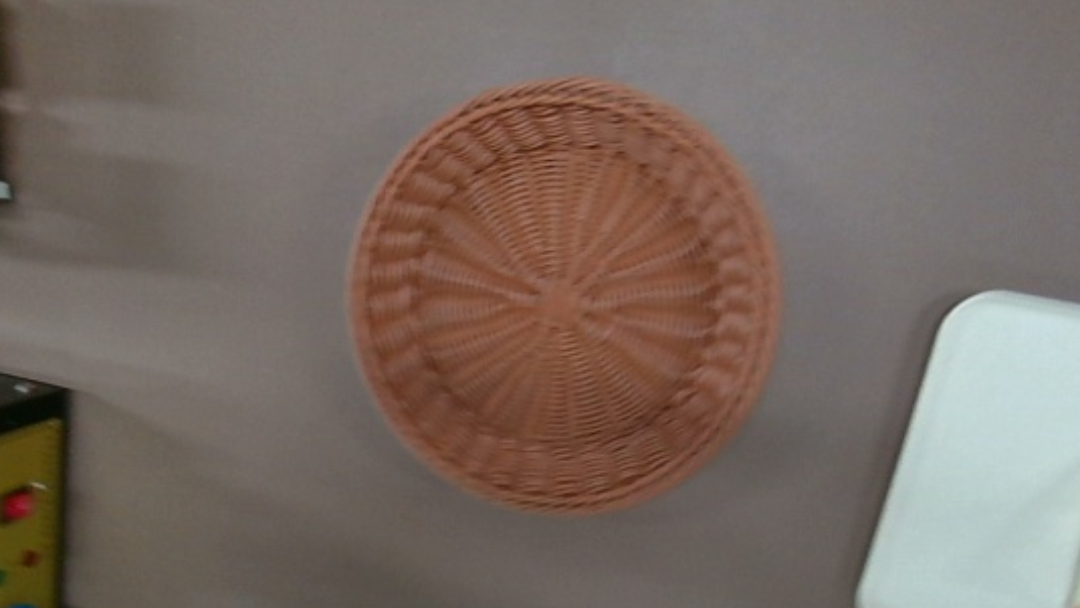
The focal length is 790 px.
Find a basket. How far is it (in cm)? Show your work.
Position in the image: (564, 295)
Edge pixels: (564, 79), (564, 512)
Size in the image = 512 - 79 = 433 px
Real size ≈ 29.0 cm
Distance = focal length * real size / size in the image = 790 * 29.0 / 433 = 52.9 cm
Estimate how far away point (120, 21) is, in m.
0.581
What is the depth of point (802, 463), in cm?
58.5
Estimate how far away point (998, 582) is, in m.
0.582
